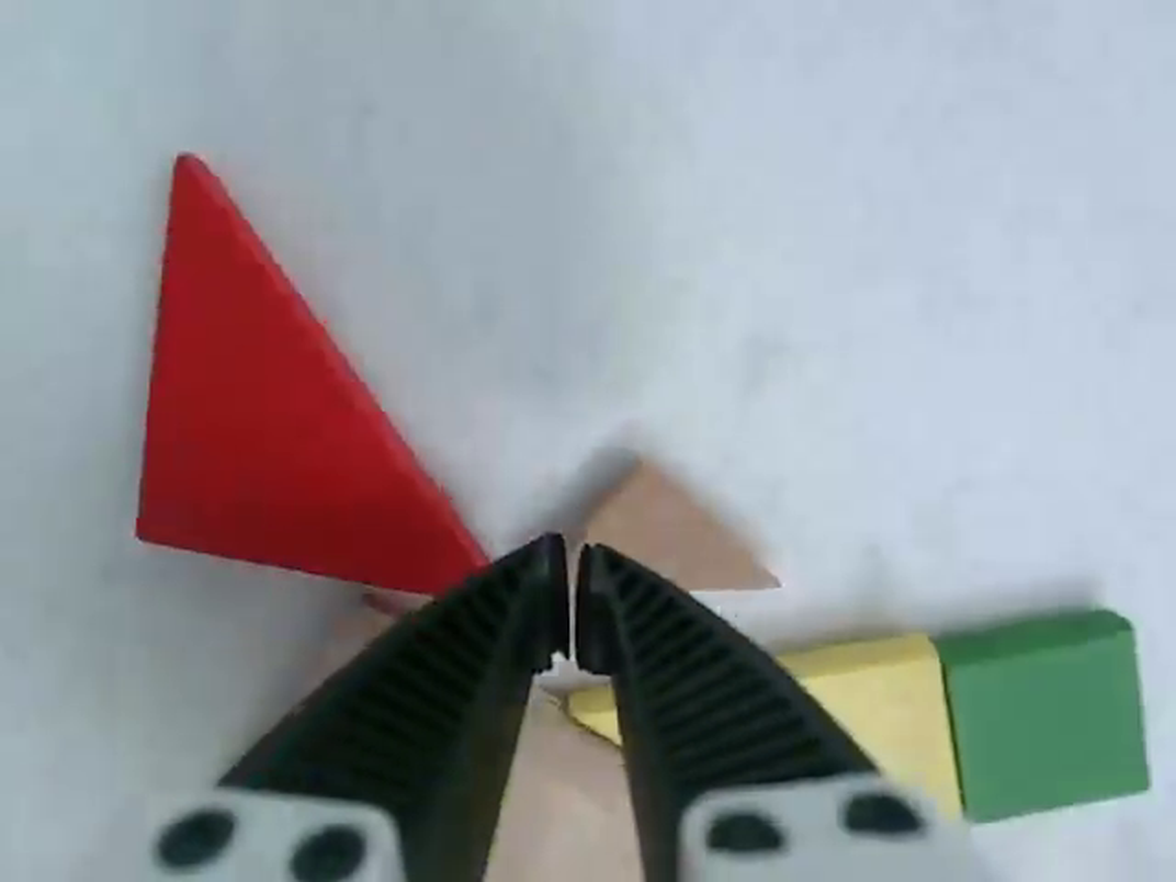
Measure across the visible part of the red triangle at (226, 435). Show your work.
True span ≈ 4.6 cm
Opposite edges: (140, 499), (342, 352)
Span in pixels = √((342 − 140)² + (499 − 352)²) = 250 px
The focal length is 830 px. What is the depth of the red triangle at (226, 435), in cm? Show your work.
Distance from the camera = focal length × true span / span in pixels = 830 × 4.6 / 250 = 15.3 cm
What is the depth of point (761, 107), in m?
0.143
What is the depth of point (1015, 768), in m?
0.157
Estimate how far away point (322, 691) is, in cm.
9.4
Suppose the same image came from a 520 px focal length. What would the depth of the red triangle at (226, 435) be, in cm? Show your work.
Distance from the camera = focal length × true span / span in pixels = 520 × 4.6 / 250 = 9.6 cm
